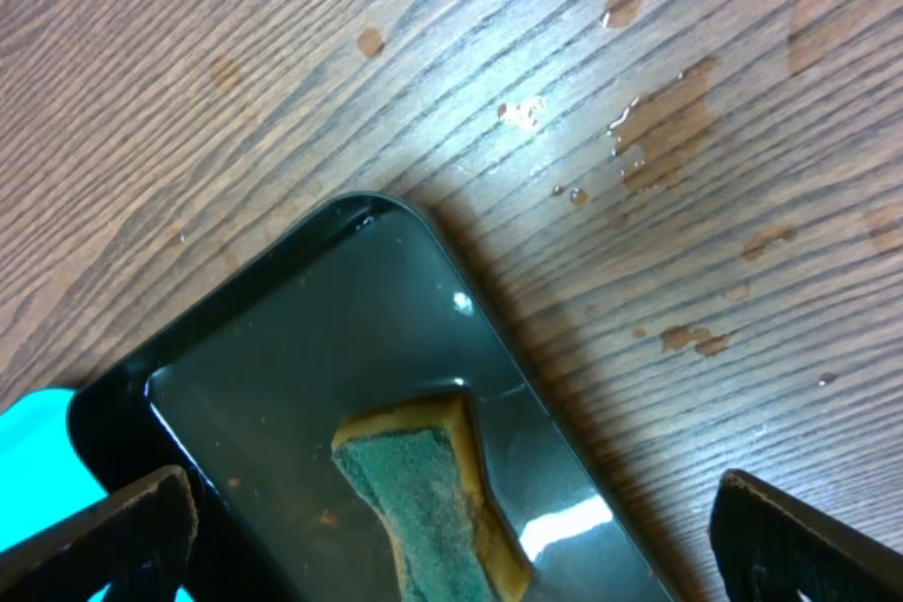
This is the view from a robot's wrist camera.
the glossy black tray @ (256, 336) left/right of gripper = left
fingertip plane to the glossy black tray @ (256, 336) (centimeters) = 13.6
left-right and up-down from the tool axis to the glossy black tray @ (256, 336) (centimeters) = left 8.5, down 4.3
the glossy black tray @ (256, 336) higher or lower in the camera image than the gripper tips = higher
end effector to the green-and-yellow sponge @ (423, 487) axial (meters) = 0.090
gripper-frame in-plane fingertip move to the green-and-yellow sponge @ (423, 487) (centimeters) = left 1.1, down 8.4
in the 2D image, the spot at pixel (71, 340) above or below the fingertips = above
